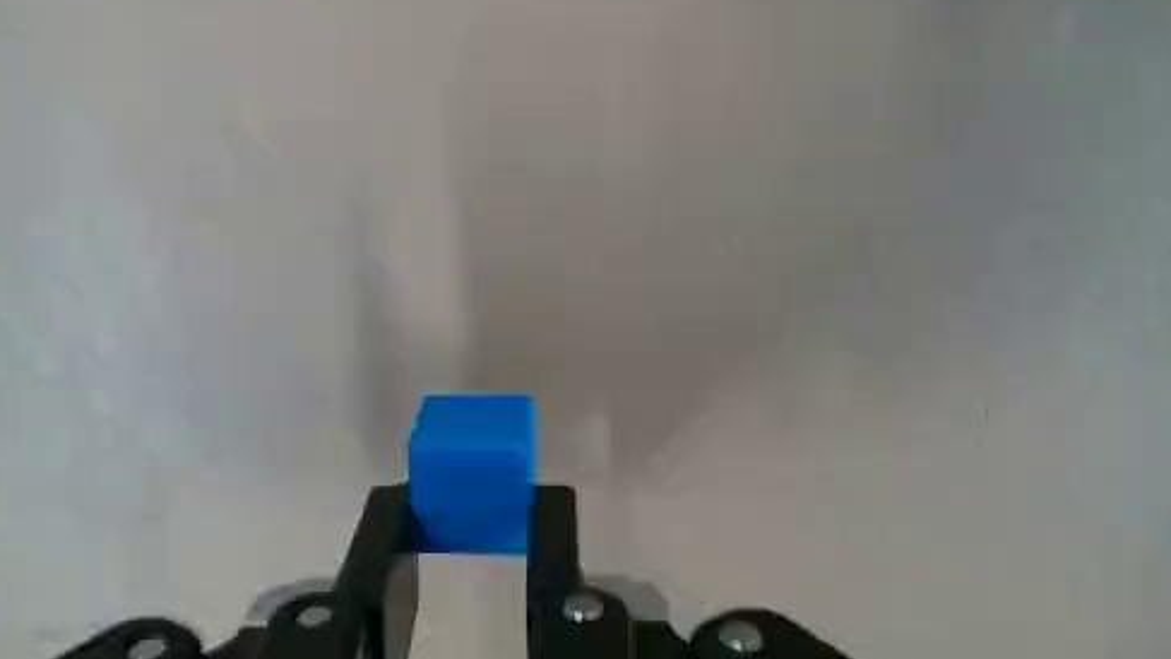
Edge to edge, the blue magnetic cube spans 2 cm.
